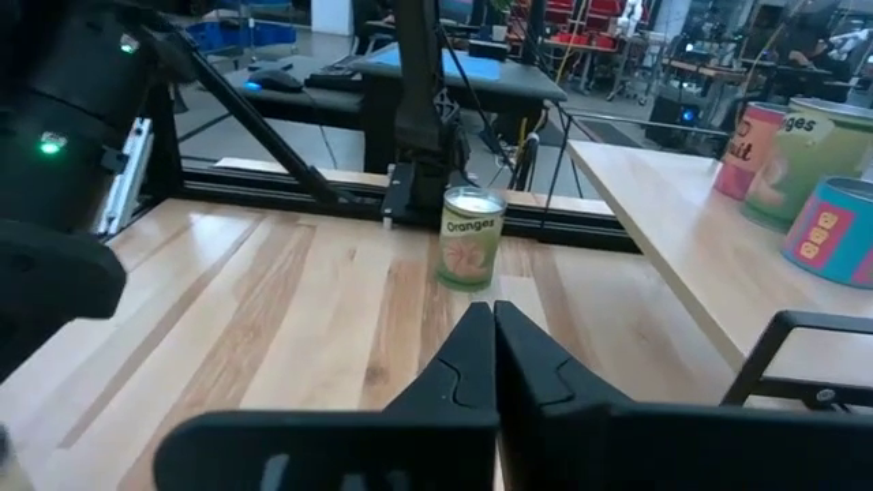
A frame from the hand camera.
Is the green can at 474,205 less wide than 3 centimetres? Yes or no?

No.

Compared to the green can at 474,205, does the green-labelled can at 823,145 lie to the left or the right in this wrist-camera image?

Right.

